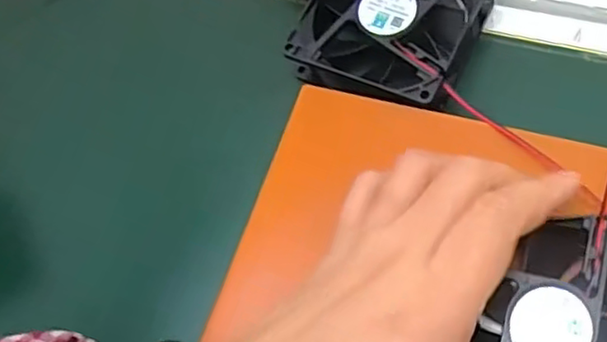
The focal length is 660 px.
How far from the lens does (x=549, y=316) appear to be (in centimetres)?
22.2

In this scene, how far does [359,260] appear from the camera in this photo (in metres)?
0.23

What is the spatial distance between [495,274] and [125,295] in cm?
38.7

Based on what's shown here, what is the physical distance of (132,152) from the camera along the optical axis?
51.0 centimetres

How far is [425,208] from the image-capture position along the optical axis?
225 millimetres

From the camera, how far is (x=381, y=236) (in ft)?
0.75

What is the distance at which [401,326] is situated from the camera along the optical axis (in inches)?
8.03

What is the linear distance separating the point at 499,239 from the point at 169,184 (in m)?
0.37

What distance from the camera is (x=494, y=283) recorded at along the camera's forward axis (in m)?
0.21

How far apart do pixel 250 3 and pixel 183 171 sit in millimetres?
142

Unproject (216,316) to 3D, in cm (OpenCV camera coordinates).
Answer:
(-3.3, 6.0, 28.5)

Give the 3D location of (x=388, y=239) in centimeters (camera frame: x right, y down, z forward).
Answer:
(3.1, 2.4, 22.7)

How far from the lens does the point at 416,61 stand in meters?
0.30

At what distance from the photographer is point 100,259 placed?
518 mm

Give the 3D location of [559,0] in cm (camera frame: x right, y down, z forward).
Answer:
(13.2, -8.8, 31.8)

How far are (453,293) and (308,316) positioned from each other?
50 mm

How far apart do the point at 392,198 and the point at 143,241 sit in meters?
0.34
